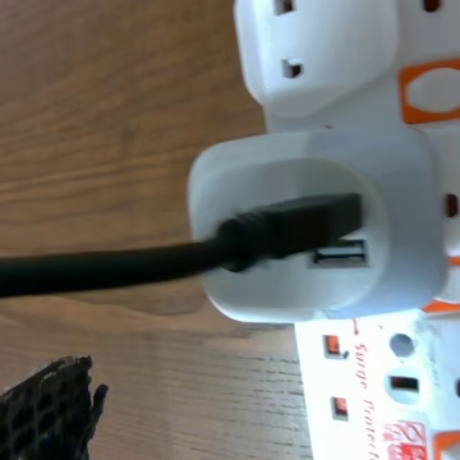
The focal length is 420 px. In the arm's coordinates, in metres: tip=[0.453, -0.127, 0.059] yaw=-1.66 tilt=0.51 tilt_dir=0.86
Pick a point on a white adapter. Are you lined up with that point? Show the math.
White adapter: pixel (373, 275)
Where the gripper would land: (338, 316)
Gap right in the image: about 0.018 m
Gap up in the image: about 0.025 m
Image right, in the arm's axes = (cos(yaw), sin(yaw)) = (cos(-1.66), sin(-1.66)) = (-0.089, -0.996)
Image up, in the arm's axes = (-sin(yaw), cos(yaw)) = (0.996, -0.089)
Move = gap right * image right + gap up * image up = 0.018 * (-0.089, -0.996) + 0.025 * (0.996, -0.089) = (0.023, -0.020) m
New position = tip + move = (0.453, -0.127) + (0.023, -0.020) = (0.476, -0.147) m
Length of the move = sqrt(0.023^2 + (-0.020)^2) = 0.030 m
Lined up (within 0.02 m)? 0.030 >= 0.02, so no
